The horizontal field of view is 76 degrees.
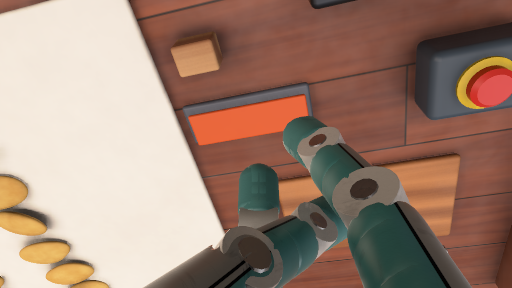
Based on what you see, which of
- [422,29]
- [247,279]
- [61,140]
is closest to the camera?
[247,279]

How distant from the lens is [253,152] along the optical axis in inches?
15.56

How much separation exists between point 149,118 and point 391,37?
26.5cm

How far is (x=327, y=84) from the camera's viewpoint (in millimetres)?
342

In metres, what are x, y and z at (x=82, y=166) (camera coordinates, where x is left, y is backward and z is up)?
(0.217, -0.407, -0.028)

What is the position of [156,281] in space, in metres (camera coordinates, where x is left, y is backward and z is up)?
(0.020, -0.067, -0.028)

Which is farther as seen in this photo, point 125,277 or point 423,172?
point 125,277

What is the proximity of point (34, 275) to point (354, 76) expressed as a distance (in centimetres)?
59.0

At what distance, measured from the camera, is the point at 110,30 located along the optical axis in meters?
0.312

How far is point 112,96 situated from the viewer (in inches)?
13.82

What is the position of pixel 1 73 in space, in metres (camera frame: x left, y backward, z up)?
(0.266, -0.341, 0.074)

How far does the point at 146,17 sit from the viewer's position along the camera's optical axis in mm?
311

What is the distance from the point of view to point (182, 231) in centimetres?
46.8

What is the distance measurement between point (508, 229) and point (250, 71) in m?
0.421

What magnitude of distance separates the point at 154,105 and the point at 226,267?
30.9 centimetres

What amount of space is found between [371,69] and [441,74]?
0.217 feet

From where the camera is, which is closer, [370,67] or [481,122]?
[370,67]

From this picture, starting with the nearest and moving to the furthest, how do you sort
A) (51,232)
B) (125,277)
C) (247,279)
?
(247,279), (51,232), (125,277)

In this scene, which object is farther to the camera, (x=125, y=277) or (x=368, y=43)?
(x=125, y=277)

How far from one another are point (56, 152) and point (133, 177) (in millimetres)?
94

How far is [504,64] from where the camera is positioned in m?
0.273

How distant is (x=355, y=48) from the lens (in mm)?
320

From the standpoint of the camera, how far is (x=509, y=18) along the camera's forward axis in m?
0.300
